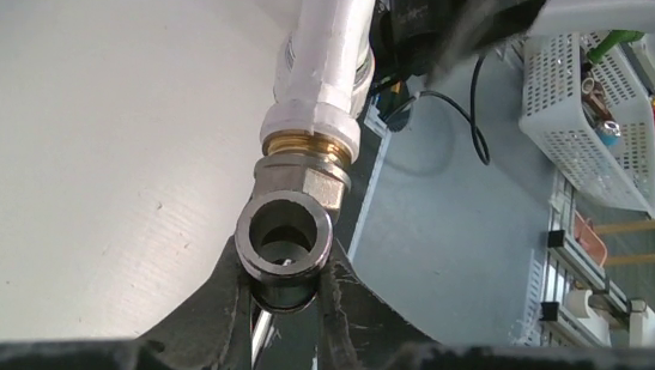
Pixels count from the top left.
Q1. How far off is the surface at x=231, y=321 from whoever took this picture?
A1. Around 8.4 centimeters

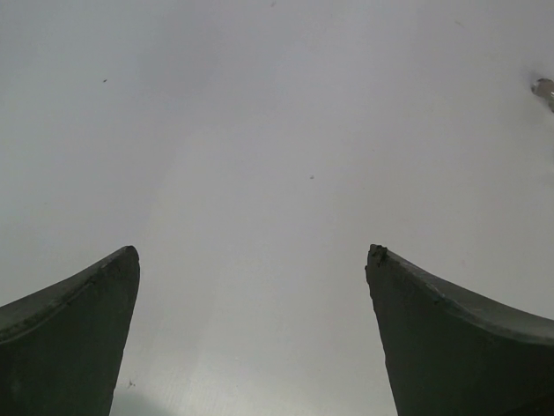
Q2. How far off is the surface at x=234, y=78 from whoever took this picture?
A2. Around 38.1 centimeters

